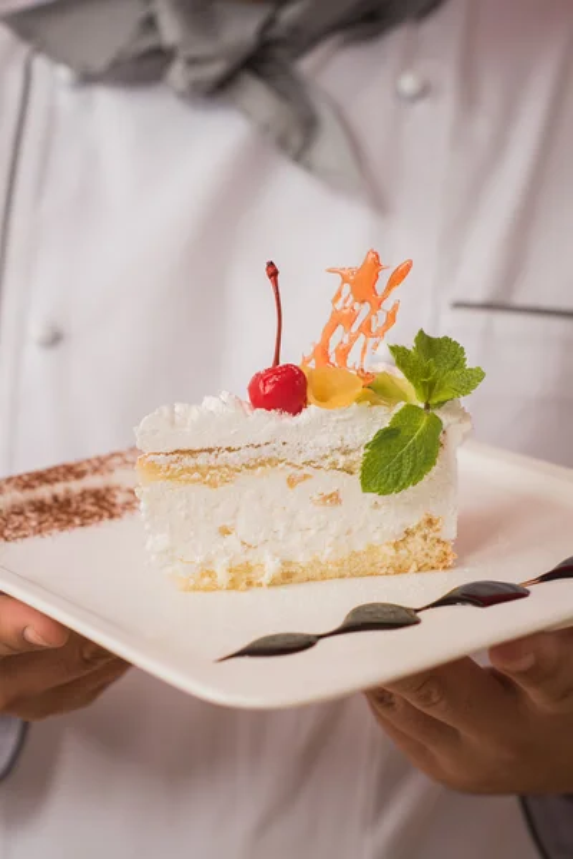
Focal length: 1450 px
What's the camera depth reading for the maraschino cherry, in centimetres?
47.5 centimeters
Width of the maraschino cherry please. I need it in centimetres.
1.6 centimeters
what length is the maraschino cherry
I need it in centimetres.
4.8 centimeters
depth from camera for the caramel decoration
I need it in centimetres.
48.2 centimeters
